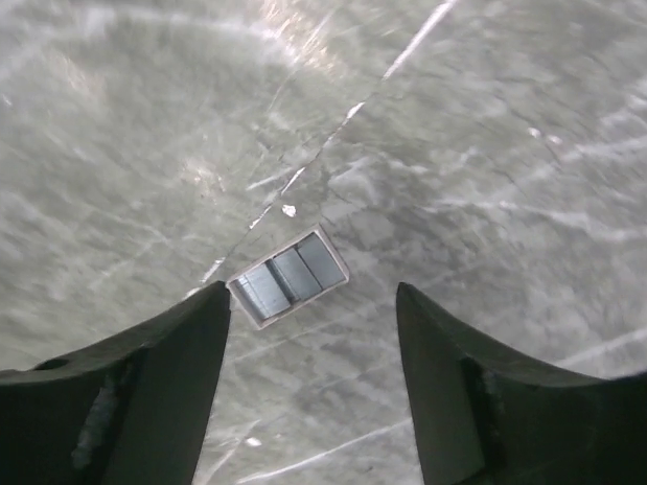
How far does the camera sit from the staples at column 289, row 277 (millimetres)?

206

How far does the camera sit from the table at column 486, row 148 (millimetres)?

194

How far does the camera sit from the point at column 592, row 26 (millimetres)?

177

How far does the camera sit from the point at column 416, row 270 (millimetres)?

212

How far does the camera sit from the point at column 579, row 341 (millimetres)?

220

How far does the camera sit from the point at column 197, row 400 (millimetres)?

114

